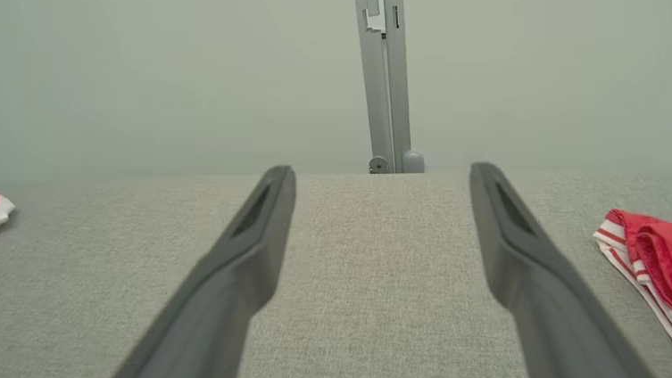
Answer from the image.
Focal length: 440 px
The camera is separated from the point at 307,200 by 44 centimeters.
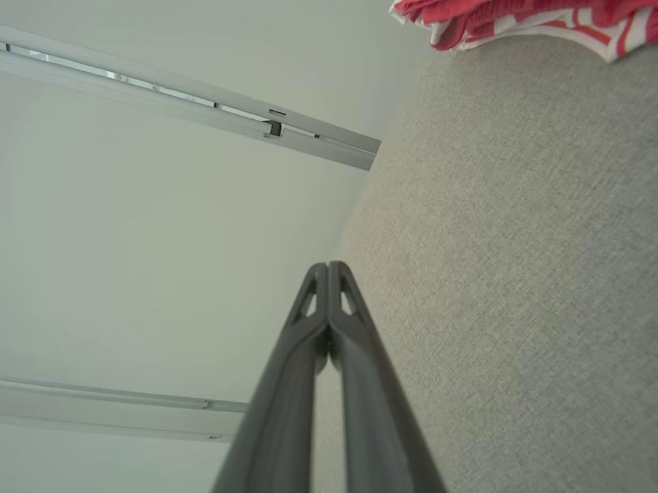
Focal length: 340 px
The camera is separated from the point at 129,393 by 86 centimeters.
